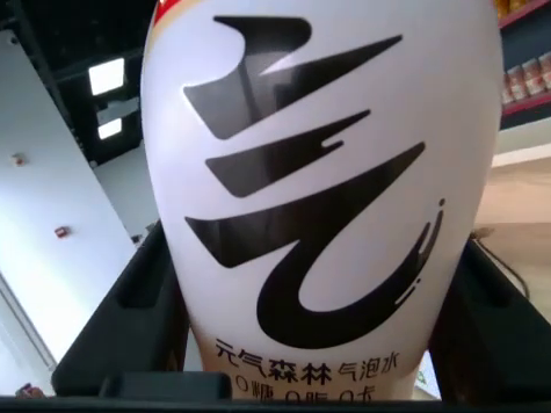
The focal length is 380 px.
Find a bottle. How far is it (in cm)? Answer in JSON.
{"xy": [287, 208], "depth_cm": 6.1}
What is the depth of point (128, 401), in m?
0.055
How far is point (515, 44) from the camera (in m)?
1.887
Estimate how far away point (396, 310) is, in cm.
7.2
